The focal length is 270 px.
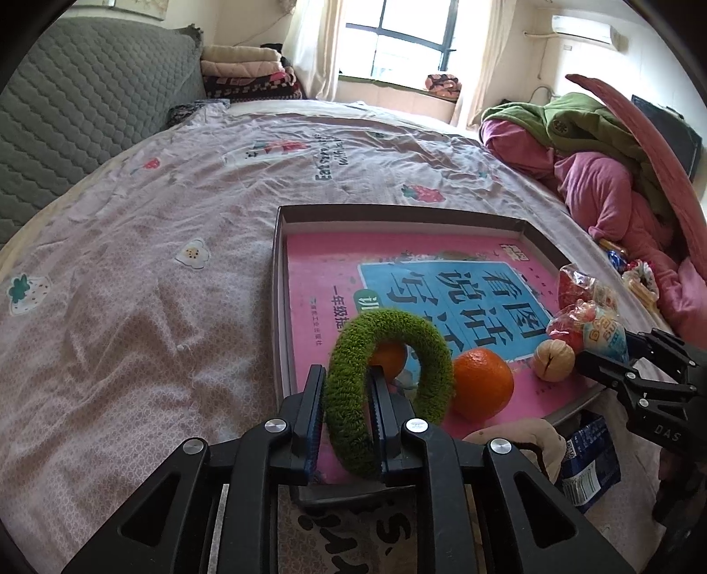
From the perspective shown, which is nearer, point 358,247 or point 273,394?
point 273,394

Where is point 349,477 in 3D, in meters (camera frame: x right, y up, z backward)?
(0.000, -0.078, -0.104)

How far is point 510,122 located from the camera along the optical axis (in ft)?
2.251

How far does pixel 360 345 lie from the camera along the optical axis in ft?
0.346

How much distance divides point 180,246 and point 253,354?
127 millimetres

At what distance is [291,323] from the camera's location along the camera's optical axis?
0.173 m

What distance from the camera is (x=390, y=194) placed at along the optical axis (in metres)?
0.342

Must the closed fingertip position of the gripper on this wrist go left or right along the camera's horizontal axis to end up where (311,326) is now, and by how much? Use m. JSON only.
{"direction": "left", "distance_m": 0.024}

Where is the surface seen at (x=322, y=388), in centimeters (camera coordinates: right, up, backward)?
(-1.0, -3.2, -9.9)

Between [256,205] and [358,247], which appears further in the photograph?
[256,205]

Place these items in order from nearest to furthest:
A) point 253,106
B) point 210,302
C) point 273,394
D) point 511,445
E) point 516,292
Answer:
point 511,445, point 273,394, point 210,302, point 516,292, point 253,106

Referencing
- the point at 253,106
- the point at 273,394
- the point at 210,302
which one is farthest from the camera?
the point at 253,106

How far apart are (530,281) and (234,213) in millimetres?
313

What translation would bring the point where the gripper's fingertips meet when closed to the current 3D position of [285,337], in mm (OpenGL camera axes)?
(-36, 15, -21)

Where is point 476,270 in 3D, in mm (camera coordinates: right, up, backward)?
(121, 32, -240)

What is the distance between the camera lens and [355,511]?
9.8 cm

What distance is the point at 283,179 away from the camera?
12.91 inches

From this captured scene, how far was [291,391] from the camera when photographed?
0.132 meters

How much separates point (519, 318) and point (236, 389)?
0.218 meters

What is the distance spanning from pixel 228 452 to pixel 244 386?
7.4 cm

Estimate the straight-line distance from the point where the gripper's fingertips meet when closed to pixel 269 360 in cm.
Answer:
5.0

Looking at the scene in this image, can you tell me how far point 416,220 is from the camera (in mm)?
264

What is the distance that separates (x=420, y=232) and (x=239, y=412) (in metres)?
0.235

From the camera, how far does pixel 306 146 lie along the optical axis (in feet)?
1.441

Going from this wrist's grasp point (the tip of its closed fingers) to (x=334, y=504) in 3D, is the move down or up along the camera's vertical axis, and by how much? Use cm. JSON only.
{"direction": "down", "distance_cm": 3.6}

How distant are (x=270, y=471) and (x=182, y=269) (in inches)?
6.86

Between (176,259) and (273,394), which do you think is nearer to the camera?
(273,394)
